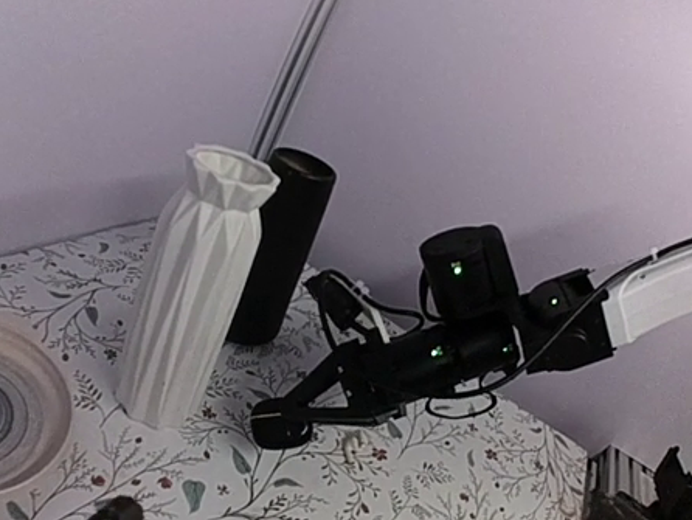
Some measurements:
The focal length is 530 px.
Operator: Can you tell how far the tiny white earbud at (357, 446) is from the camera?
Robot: approx. 20.2in
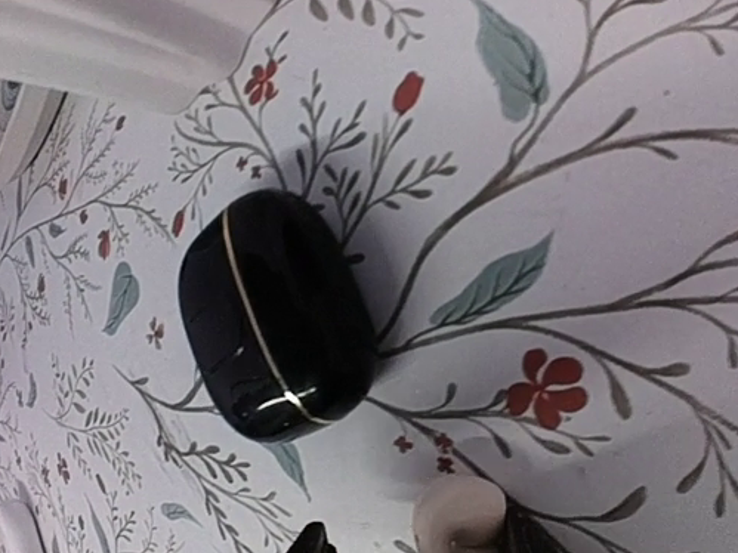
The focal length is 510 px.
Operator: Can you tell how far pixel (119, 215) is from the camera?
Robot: approx. 6.8in
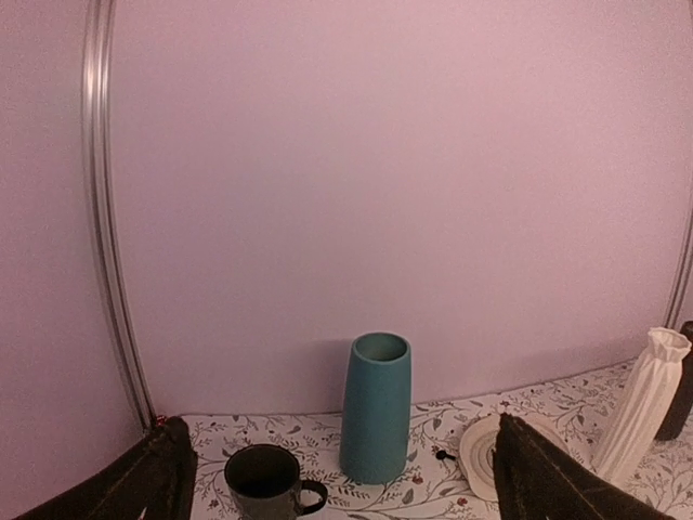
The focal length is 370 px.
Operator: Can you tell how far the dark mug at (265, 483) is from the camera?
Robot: approx. 16.6in
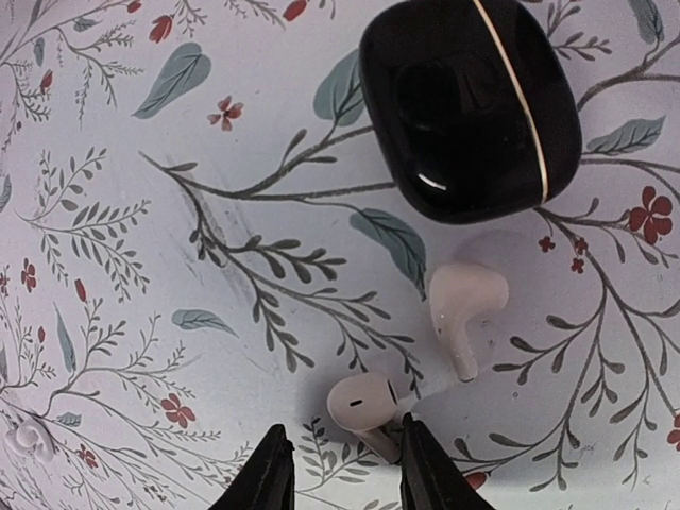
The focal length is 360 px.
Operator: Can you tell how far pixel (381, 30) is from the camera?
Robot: approx. 2.7in
